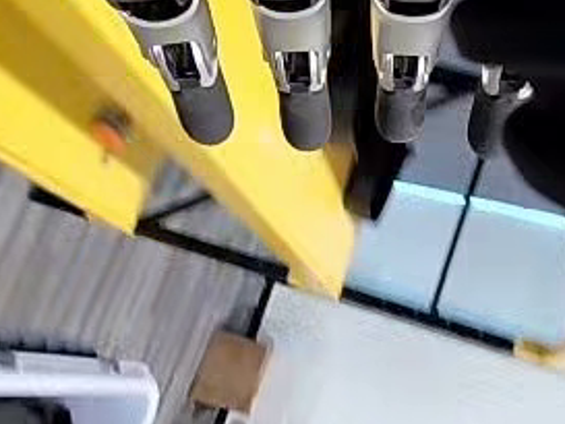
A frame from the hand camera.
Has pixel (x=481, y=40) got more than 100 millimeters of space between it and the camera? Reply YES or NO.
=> NO.
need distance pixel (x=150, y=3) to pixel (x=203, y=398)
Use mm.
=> About 1686 millimeters.
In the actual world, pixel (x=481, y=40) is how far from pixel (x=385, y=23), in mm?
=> About 83 millimeters.
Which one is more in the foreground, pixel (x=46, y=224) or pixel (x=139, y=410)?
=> Pixel (x=139, y=410).
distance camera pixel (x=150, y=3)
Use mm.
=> About 127 millimeters.
